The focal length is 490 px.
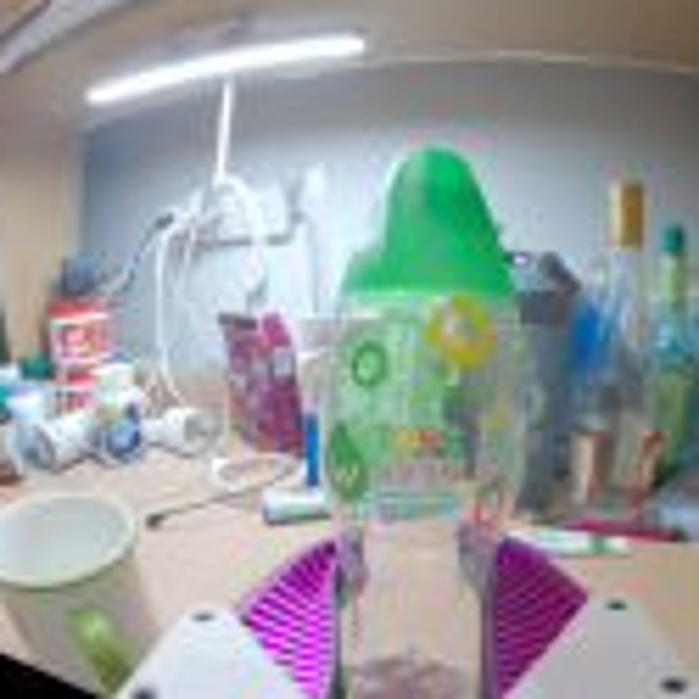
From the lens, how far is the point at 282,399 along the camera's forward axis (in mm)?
524

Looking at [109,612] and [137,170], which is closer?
[109,612]

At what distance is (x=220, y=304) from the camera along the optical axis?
751 mm

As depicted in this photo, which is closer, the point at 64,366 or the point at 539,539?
the point at 539,539

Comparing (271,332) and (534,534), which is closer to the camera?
(534,534)

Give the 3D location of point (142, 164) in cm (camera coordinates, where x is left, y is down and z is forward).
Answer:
(36.6, -31.2, 75.1)

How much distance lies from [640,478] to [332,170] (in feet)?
1.824

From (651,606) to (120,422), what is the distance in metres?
0.514

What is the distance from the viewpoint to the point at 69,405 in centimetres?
57.1

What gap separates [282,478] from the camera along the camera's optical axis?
0.459m

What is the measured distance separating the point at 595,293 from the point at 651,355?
8.7 centimetres

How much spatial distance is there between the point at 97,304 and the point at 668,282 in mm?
671

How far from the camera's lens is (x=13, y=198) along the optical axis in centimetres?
53.6

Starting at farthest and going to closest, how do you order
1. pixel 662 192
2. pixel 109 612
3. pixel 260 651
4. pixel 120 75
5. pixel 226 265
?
pixel 226 265 > pixel 662 192 > pixel 120 75 > pixel 109 612 > pixel 260 651

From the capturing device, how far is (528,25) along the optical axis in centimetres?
37.4

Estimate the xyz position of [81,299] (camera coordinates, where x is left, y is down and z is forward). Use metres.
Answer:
(0.371, -0.066, 0.595)

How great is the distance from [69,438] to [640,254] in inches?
23.33

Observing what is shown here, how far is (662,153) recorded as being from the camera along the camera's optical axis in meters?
0.523

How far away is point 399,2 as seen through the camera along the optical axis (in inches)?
13.67

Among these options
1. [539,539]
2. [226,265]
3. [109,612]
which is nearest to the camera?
[109,612]

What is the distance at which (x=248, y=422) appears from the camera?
55.3 cm

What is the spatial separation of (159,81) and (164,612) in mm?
472

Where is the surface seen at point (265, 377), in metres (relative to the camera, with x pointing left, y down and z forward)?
(0.091, 0.030, 0.522)
